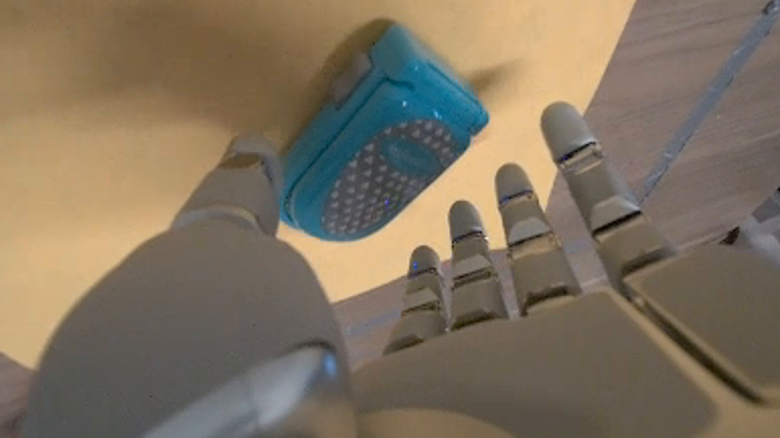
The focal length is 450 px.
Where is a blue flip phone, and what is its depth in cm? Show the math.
Position in the image: (379, 163)
Edge pixels: (297, 228), (443, 65)
Size in the image = √((443 − 297)² + (228 − 65)²) = 219 px
Real size ≈ 8.0 cm
Depth = focal length × real size / size in the image = 450 × 8.0 / 219 = 16.4 cm
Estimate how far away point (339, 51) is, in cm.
15.9
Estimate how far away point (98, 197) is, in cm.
16.8
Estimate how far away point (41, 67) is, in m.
0.128
